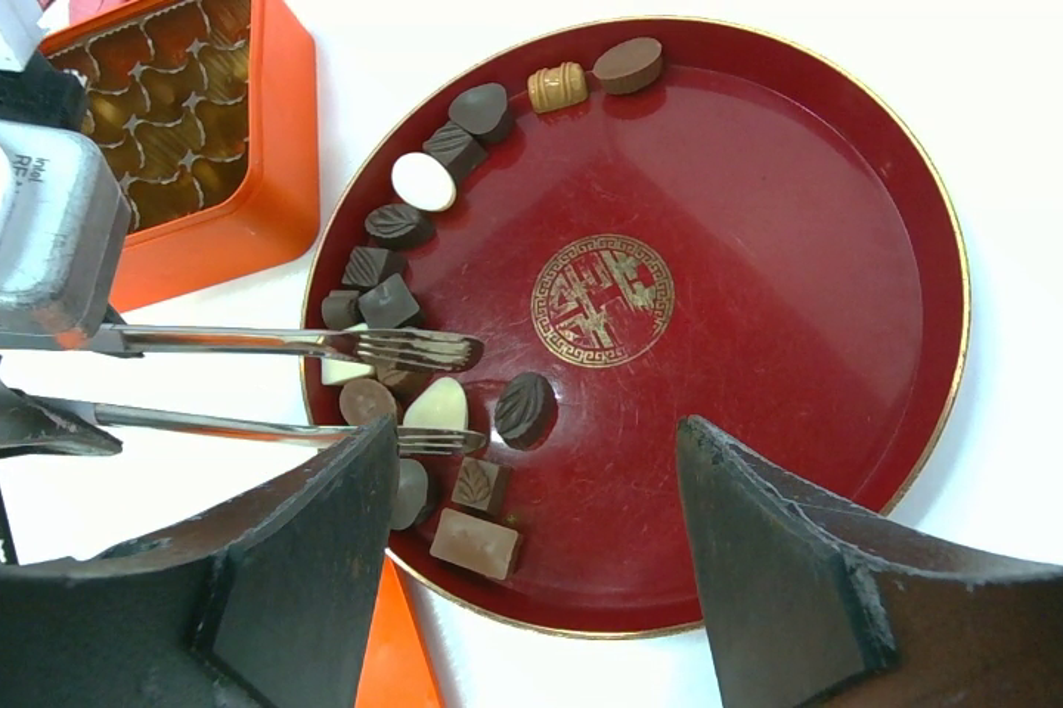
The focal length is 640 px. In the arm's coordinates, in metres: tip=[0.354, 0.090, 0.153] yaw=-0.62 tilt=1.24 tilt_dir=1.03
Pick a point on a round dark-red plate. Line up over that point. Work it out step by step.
Round dark-red plate: pixel (746, 384)
Going straight down, the gripper lands at: (612, 499)
Gap right in the image ~ 0.060 m
Gap up in the image ~ 0.047 m
Image right, in the arm's axes = (cos(yaw), sin(yaw)) = (cos(-0.62), sin(-0.62)) = (0.814, -0.581)
Image up, in the arm's axes = (-sin(yaw), cos(yaw)) = (0.581, 0.814)
Move = gap right * image right + gap up * image up = 0.060 * (0.814, -0.581) + 0.047 * (0.581, 0.814) = (0.076, 0.003) m
New position = tip + move = (0.354, 0.090) + (0.076, 0.003) = (0.430, 0.093) m
Distance to move = sqrt(0.076**2 + 0.003**2) = 0.076 m
Lined up before the move (within 0.02 m)? 0.076 >= 0.02, so no
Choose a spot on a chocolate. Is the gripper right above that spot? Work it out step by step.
Chocolate: pixel (391, 303)
Going straight down, the gripper lands at: (612, 499)
Gap right in the image ~ -0.106 m
Gap up in the image ~ 0.099 m
Image right, in the arm's axes = (cos(yaw), sin(yaw)) = (cos(-0.62), sin(-0.62)) = (0.814, -0.581)
Image up, in the arm's axes = (-sin(yaw), cos(yaw)) = (0.581, 0.814)
Move = gap right * image right + gap up * image up = -0.106 * (0.814, -0.581) + 0.099 * (0.581, 0.814) = (-0.029, 0.142) m
New position = tip + move = (0.354, 0.090) + (-0.029, 0.142) = (0.325, 0.232) m
Distance to move = sqrt((-0.029)**2 + 0.142**2) = 0.145 m
Lined up (within 0.02 m)? 0.145 >= 0.02, so no
